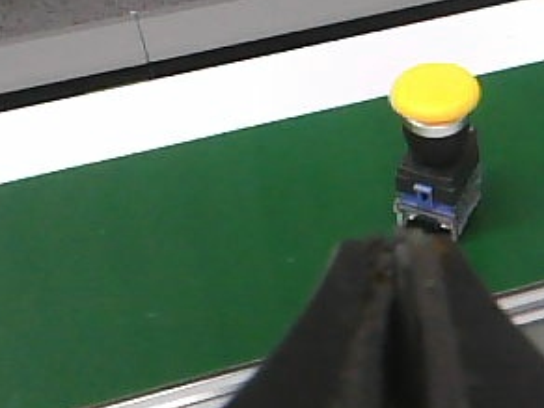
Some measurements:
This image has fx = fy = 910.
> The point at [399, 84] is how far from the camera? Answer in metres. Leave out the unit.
0.366
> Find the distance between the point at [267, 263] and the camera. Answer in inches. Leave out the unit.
16.6
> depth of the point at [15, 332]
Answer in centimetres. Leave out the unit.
41.5
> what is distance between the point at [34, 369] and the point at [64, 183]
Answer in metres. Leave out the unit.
0.113
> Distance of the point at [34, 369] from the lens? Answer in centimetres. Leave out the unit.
39.9
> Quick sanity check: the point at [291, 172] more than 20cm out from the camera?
yes
